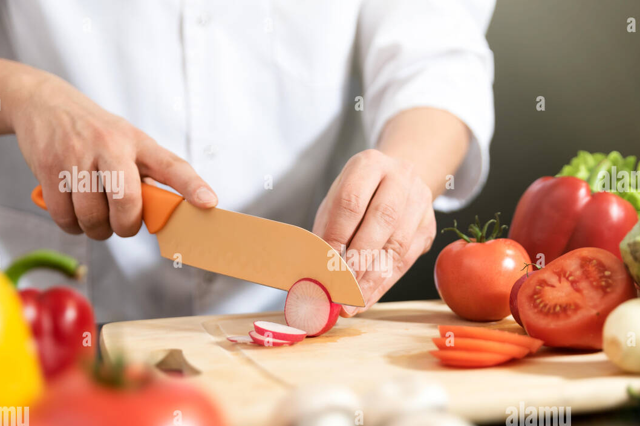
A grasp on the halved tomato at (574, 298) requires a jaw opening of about 7.5 centimetres.
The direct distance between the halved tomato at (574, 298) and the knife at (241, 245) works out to 23.9 centimetres.
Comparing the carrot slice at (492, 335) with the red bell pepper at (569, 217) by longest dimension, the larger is the red bell pepper.
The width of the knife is 4.4 centimetres.
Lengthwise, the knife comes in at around 23.8 centimetres.
